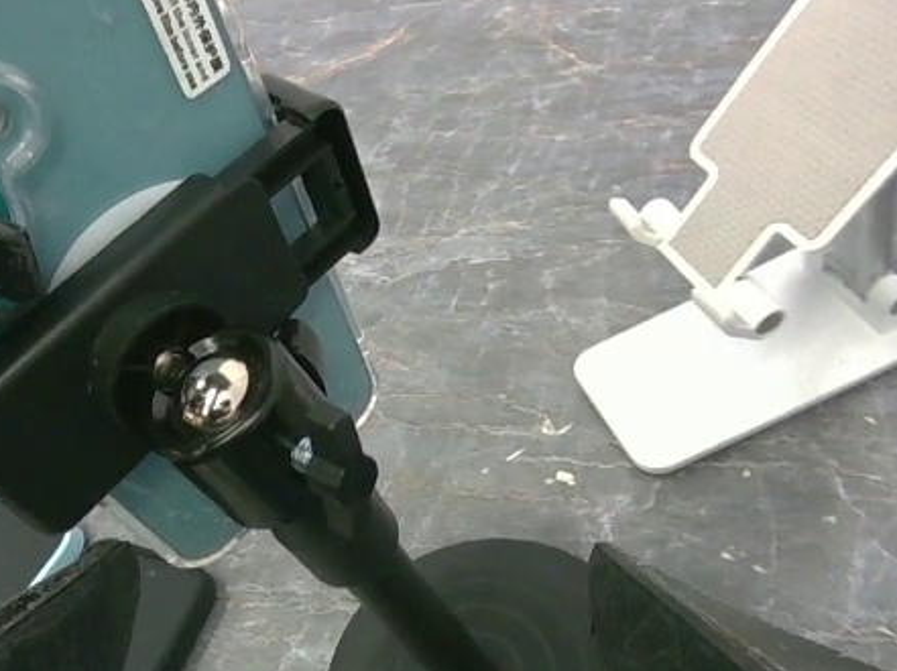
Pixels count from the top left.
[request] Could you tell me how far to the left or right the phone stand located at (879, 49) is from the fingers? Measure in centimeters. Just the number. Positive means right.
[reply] +14.0
